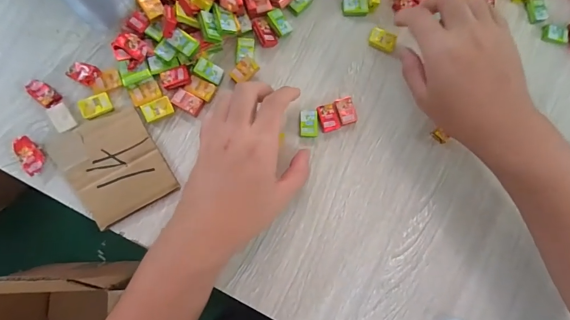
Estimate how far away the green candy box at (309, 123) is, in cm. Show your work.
Endpoints: (309, 109), (309, 137)
Real size: about 2.7 cm
Apparent size = 137 - 109 = 28 px
Focal length: about 330 px
Distance = focal length * real size / apparent size = 330 * 2.7 / 28 = 31.8 cm
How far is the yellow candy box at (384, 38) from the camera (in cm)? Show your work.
Endpoints: (369, 34), (395, 46)
Real size: about 3.0 cm
Apparent size = sqrt((395 - 369)^2 + (46 - 34)^2) = 29 px
Distance = focal length * real size / apparent size = 330 * 3.0 / 29 = 34.1 cm
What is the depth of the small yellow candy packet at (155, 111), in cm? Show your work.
Endpoints: (143, 115), (171, 103)
Real size: about 2.9 cm
Apparent size = sqrt((171 - 143)^2 + (115 - 103)^2) = 30 px
Distance = focal length * real size / apparent size = 330 * 2.9 / 30 = 31.9 cm
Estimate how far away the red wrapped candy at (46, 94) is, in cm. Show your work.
Endpoints: (29, 81), (56, 104)
Real size: about 3.2 cm
Apparent size = sqrt((56 - 29)^2 + (104 - 81)^2) = 35 px
Distance = focal length * real size / apparent size = 330 * 3.2 / 35 = 30.2 cm
